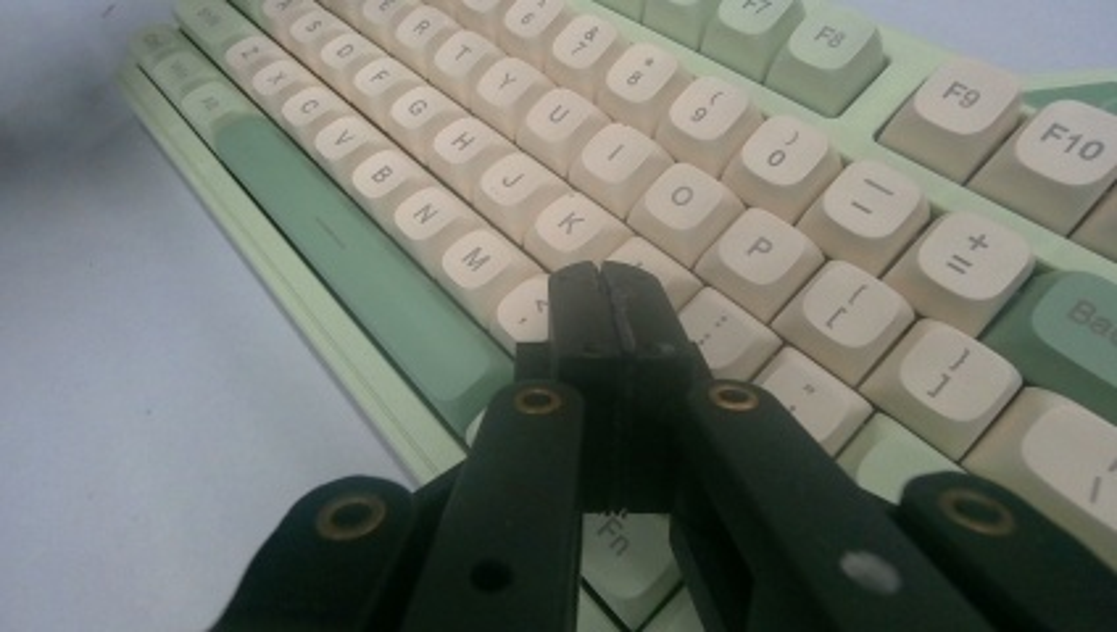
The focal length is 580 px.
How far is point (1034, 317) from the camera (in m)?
0.090
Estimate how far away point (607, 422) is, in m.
0.077
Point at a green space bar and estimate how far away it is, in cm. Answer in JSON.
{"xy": [443, 351], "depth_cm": 11.6}
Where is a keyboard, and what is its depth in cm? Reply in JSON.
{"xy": [854, 190], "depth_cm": 10.5}
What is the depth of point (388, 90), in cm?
15.0
